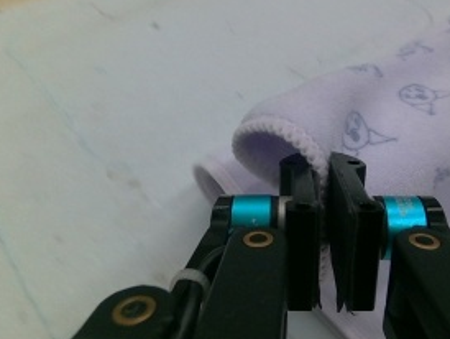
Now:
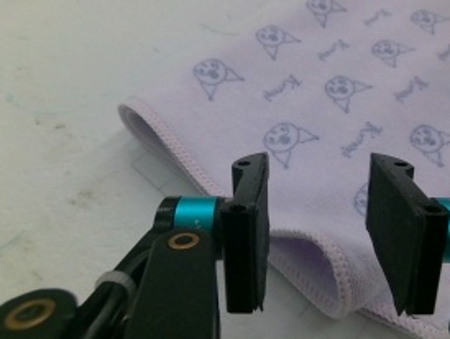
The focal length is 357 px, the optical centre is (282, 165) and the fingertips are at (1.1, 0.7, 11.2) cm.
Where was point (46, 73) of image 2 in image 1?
[122, 114]
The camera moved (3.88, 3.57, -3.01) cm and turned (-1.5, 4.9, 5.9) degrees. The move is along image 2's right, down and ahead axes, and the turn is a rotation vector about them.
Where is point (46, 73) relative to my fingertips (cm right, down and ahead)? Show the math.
In image 1: (122, 114)
Lens distortion: small
Corrected for the turn = (122, 114) rotated by (1.5, -4.9, -5.9) degrees = (78, 121)
Parallax in y = 121 - 73 = 48 px
Pixels from centre = 121 - 165 = -44 px
Depth = (focal length * move down - pixels from centre * move ahead) / parallax = (357 * 3.57 - (-44) * (-3.01)) / 48 = (1274.49 - 132.44) / 48 = 1142.05 / 48 = 23.8 cm
Right of the camera ~ -15.9 cm
Down from the camera ~ -6.2 cm
Offset = (right, down, depth) - fingertips = (-15.9, -6.2, 23.8) - (1.1, 0.7, 11.2) = (-17.0, -6.9, 12.6) cm
If I closed now, would that point be between the fingertips? no
